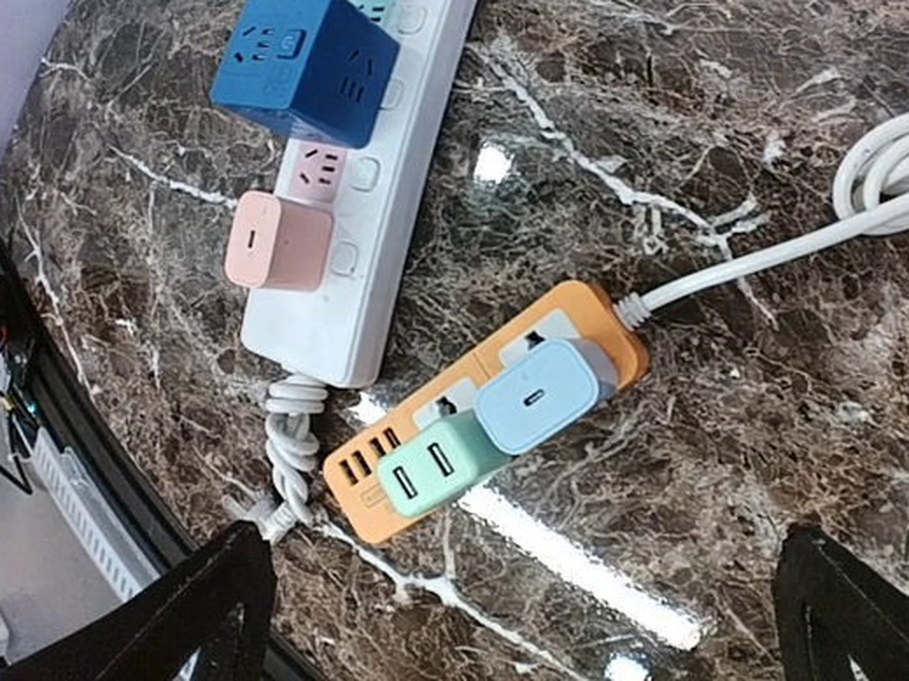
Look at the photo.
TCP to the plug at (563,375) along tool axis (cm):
9.8
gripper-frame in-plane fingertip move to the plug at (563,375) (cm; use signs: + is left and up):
(-1.2, -3.0)
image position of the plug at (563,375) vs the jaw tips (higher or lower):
higher
